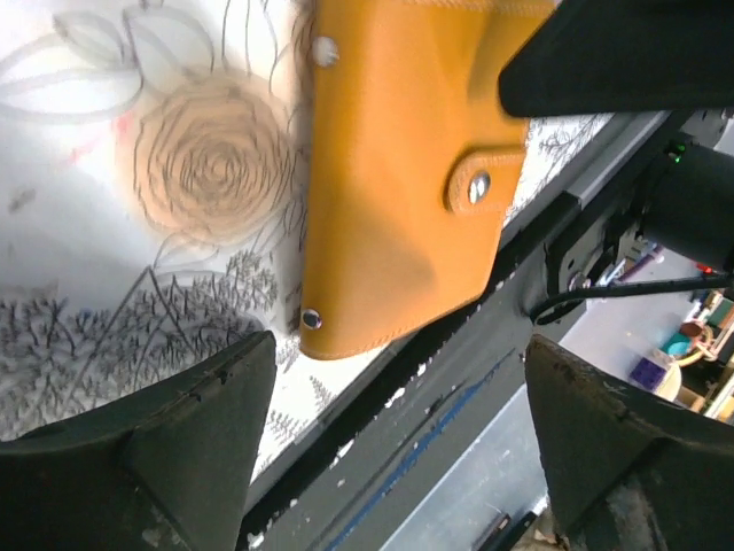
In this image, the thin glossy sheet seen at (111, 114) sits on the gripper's left.
